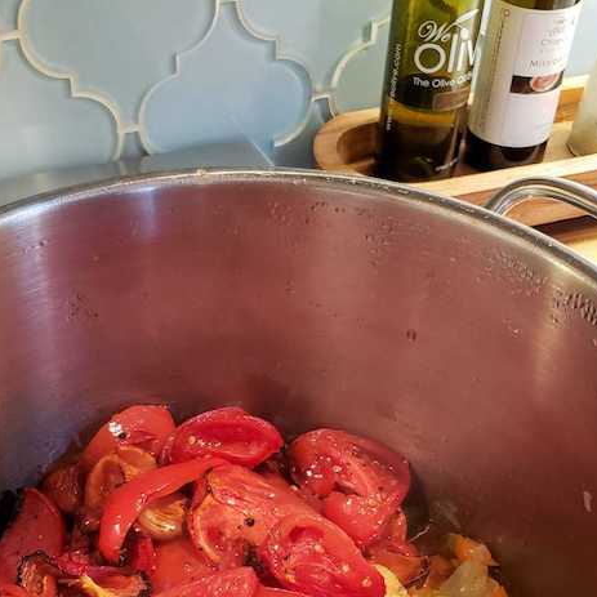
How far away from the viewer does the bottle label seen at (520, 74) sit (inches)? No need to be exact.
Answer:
40 inches
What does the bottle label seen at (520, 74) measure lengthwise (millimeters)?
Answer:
89 millimeters
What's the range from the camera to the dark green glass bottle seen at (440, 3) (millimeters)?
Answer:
981 millimeters
